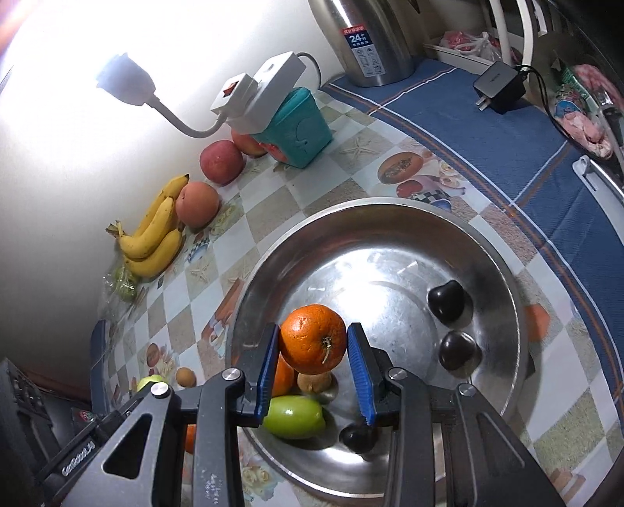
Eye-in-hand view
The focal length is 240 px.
Which is the far one, the steel bowl seen at (429, 226) or the white power adapter seen at (257, 94)? Probably the white power adapter.
Which is the far one, point (154, 233) or the small brown fruit seen at (312, 382)? Probably point (154, 233).
Which is the far one, the green fruit seen at (293, 417) or point (116, 264)? Probably point (116, 264).
Which is the far one, point (176, 305) or point (219, 310)? Probably point (176, 305).
Which is the far one, point (481, 304) or point (166, 327)? Probably point (166, 327).
Estimate how far the white power adapter seen at (257, 94) lies from point (481, 304) in the physical scene. [millimetres] Around 278 mm.
Depth of point (215, 299) from the viewer? [millimetres] Roughly 282 mm from the viewpoint.
How far are the green fruit seen at (293, 417) and point (154, 233) from each other? [millimetres] I get 356 mm.
